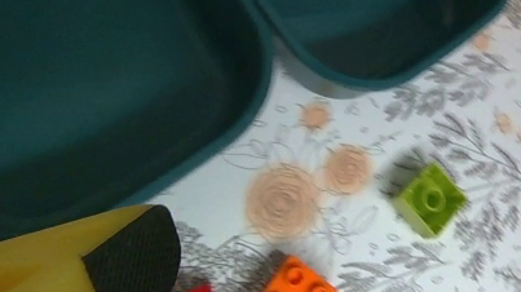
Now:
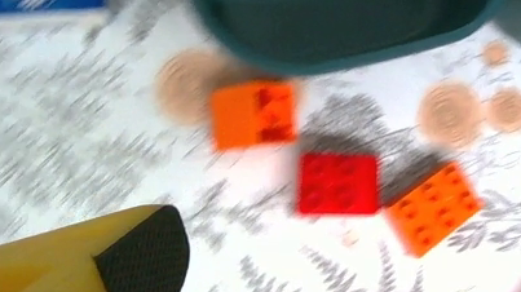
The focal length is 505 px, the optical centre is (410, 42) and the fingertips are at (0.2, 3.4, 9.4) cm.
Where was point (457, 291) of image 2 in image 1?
out of view
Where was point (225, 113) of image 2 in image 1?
out of view
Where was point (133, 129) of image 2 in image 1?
out of view
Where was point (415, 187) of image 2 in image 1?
out of view
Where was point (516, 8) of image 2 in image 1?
[305, 69]
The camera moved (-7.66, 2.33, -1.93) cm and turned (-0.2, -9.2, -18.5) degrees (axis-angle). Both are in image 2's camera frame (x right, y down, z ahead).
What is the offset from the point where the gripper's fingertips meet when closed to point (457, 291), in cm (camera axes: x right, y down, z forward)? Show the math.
In image 1: out of view, so can't triangulate
Depth ≈ 28.8 cm
Right of the camera = (x - centre x) · depth / focal length = (457 - 410) · 28.8 / 505 = 2.7 cm
Down from the camera = (y - centre y) · depth / focal length = (291 - 42) · 28.8 / 505 = 14.2 cm
From the fingertips = (right, down, depth) - fingertips = (2.7, 14.2, 28.8) - (0.2, 3.4, 9.4) = (2.5, 10.8, 19.4) cm
Would closing now pinch that exact spot? no
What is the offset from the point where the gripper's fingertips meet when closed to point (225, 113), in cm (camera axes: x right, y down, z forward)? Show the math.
In image 1: out of view, so can't triangulate
Depth ≈ 25.2 cm
Right of the camera = (x - centre x) · depth / focal length = (225 - 410) · 25.2 / 505 = -9.2 cm
Down from the camera = (y - centre y) · depth / focal length = (113 - 42) · 25.2 / 505 = 3.5 cm
From the fingertips = (right, down, depth) - fingertips = (-9.2, 3.5, 25.2) - (0.2, 3.4, 9.4) = (-9.4, 0.1, 15.8) cm
Would closing now pinch that exact spot? no
